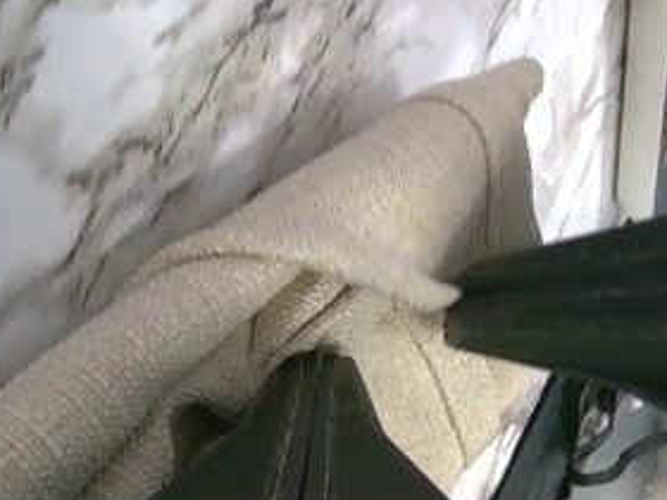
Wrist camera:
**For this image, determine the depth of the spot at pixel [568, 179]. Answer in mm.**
About 307mm

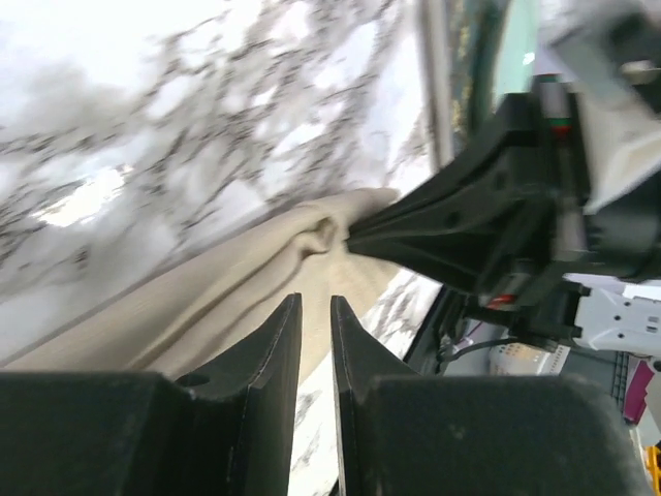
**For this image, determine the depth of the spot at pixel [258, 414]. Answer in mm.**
About 62mm

